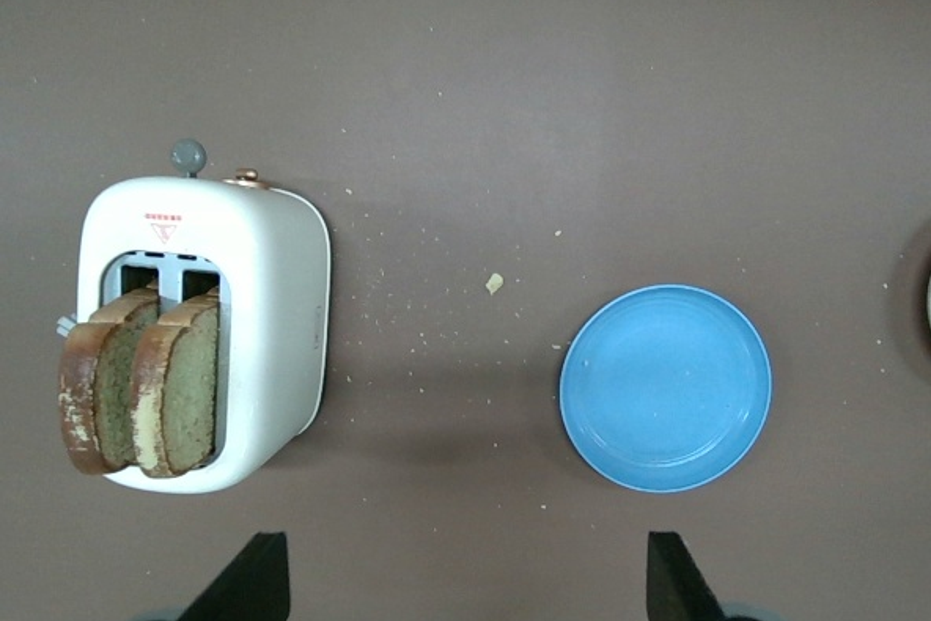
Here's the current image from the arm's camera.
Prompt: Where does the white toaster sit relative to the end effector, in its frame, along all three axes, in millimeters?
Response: Left by 167 mm, up by 93 mm, forward by 249 mm

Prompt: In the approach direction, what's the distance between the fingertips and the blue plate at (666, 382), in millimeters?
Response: 416 mm

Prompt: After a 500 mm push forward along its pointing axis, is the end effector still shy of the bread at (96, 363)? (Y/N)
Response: N

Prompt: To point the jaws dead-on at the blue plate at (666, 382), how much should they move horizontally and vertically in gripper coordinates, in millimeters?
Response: Right by 159 mm, down by 39 mm

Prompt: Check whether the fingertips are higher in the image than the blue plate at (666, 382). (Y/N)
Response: N

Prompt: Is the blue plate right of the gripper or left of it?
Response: Right

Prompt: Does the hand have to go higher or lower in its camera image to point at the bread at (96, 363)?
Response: Up

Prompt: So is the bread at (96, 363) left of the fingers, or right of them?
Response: Left

